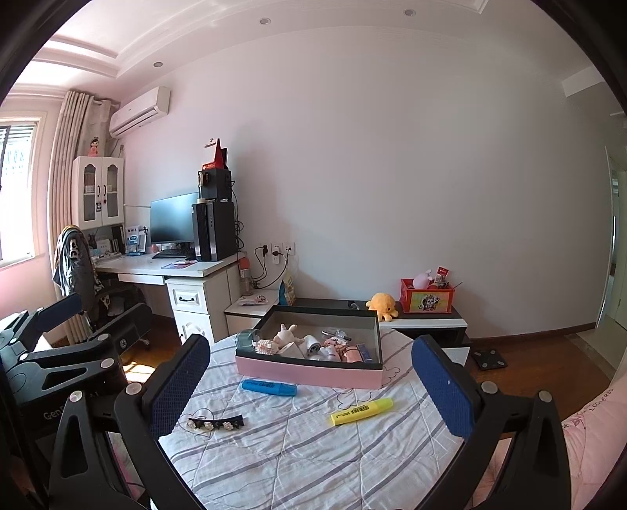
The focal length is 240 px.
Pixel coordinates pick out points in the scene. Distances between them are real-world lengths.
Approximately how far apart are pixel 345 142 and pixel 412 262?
0.927 metres

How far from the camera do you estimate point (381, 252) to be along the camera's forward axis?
5.137ft

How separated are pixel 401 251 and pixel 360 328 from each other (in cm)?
107.6

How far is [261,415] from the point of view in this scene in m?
0.338

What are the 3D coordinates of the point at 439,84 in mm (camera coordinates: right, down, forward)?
(971, -1371, 1204)

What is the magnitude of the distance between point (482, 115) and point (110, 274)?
3170 mm

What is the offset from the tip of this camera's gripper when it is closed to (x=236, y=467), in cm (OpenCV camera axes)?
(-9.8, 22.9, 10.1)

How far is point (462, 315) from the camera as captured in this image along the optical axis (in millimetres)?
1543

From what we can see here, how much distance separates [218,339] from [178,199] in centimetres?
107.3

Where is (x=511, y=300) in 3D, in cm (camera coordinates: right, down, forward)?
(164.8, 25.8, 143.1)

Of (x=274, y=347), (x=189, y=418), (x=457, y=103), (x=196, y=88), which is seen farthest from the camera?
(x=196, y=88)

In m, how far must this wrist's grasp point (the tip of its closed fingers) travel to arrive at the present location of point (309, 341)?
0.369

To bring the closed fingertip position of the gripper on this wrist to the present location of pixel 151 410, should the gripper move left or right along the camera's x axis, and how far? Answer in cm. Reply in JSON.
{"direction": "left", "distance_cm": 5.4}

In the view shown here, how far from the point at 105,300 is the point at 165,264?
62.2 centimetres

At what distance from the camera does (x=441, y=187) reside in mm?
1393

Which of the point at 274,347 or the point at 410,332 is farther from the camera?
the point at 410,332

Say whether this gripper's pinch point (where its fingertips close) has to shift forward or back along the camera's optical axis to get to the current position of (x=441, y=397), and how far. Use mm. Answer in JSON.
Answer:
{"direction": "back", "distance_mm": 53}

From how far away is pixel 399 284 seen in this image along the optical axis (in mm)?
1588

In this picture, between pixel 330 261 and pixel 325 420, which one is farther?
pixel 330 261

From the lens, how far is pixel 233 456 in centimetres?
25.0

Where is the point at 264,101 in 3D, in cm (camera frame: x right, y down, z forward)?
(-32.9, -124.9, 147.5)

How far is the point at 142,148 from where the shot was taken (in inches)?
68.93

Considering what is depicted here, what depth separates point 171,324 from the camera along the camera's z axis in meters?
2.060

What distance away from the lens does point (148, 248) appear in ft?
6.231

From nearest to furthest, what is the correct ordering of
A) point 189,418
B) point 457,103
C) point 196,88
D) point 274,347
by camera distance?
point 189,418, point 274,347, point 457,103, point 196,88

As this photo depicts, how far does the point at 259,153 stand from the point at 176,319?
1.265 m
